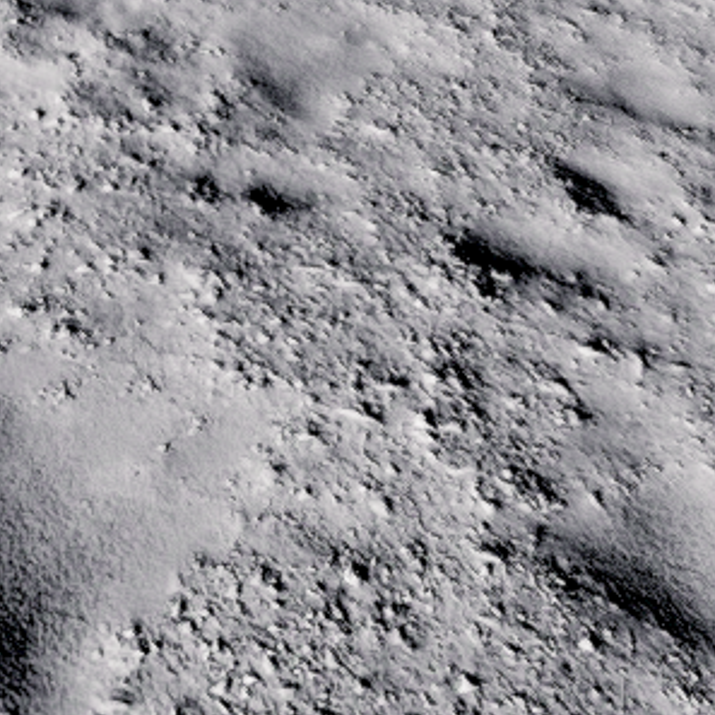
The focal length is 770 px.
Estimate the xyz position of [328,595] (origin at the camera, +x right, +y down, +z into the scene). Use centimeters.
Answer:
(-11, 95, 293)

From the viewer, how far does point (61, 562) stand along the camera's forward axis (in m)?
3.04

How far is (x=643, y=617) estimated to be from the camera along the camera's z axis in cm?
286

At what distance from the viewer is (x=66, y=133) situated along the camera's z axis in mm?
5341

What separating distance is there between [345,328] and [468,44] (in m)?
3.37

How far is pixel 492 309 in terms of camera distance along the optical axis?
13.9ft

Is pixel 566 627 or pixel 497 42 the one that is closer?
pixel 566 627

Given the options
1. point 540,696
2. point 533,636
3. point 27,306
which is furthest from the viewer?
point 27,306

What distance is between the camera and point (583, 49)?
255 inches

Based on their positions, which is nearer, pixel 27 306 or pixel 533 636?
pixel 533 636

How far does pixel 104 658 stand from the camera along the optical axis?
2743mm

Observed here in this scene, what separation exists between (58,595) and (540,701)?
1851mm

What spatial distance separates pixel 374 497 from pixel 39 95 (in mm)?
3856

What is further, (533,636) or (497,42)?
(497,42)

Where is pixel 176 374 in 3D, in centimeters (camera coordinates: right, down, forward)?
(-84, 12, 381)

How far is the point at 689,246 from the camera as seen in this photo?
476cm

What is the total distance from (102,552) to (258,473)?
2.31 ft

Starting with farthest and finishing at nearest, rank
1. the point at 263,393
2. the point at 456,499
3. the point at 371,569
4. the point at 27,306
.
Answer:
the point at 27,306, the point at 263,393, the point at 456,499, the point at 371,569

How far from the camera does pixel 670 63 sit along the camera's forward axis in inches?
252

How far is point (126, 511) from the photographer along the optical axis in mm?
3222

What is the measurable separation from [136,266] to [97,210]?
1.84 ft

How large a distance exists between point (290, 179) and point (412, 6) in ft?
8.58

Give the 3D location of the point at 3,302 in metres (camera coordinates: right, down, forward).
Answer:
(-1.73, -0.22, 4.16)
